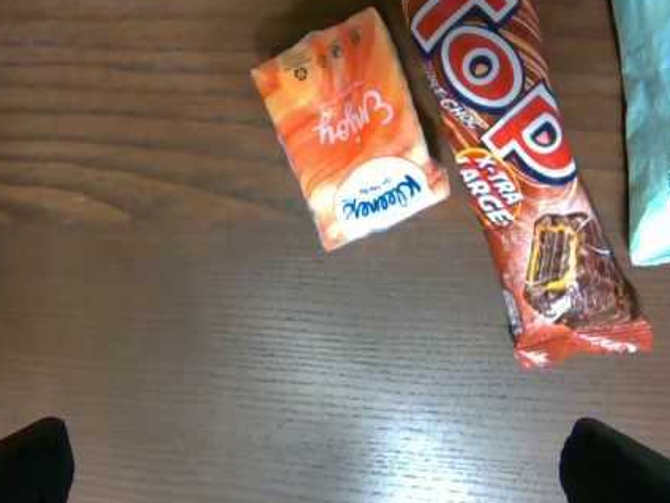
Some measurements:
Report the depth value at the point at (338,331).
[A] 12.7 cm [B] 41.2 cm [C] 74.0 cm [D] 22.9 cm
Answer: [D] 22.9 cm
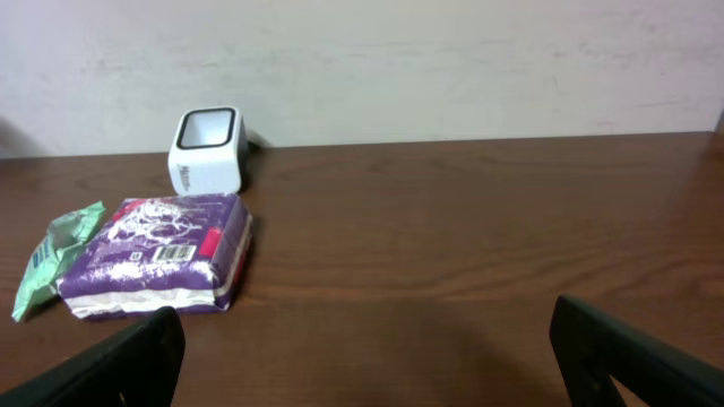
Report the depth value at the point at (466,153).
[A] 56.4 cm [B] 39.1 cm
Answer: [A] 56.4 cm
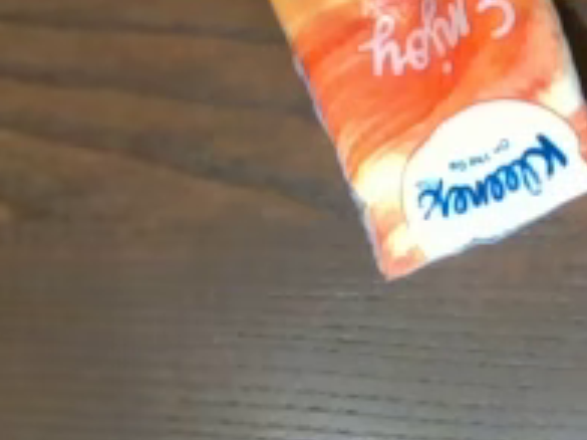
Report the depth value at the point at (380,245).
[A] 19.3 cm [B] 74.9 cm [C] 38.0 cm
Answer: [A] 19.3 cm
